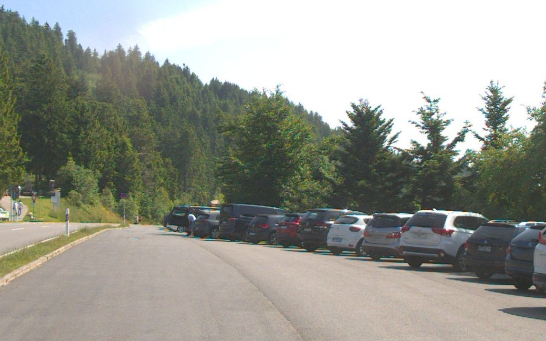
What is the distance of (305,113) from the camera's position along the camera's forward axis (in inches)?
2079

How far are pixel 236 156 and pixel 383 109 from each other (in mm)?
16990

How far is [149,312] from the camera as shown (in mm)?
10759

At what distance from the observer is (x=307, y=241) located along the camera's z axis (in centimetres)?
3171

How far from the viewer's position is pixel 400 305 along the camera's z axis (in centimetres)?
1238

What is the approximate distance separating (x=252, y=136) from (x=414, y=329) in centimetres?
4228

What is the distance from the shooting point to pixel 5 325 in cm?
925

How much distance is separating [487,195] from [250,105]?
2390 cm

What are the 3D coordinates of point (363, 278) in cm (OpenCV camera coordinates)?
(202, 231, 1725)

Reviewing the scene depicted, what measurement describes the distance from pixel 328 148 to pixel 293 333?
42.0m

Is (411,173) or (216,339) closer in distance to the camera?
(216,339)

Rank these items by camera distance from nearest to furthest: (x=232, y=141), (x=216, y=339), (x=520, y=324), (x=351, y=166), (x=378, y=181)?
(x=216, y=339)
(x=520, y=324)
(x=378, y=181)
(x=351, y=166)
(x=232, y=141)

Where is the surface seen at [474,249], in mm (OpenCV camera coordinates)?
(4944, 1854, 19037)

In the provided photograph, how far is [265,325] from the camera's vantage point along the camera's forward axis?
9731mm

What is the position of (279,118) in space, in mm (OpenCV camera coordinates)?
(455, -3308, 51424)

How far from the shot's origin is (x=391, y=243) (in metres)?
25.4

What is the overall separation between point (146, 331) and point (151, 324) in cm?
61

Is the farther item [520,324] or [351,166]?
[351,166]

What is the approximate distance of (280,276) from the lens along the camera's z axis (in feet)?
55.1

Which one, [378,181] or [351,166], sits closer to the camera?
[378,181]

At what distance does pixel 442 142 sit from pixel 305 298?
31.5 metres

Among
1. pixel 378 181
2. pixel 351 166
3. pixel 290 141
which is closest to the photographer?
pixel 378 181

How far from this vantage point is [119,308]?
36.3ft
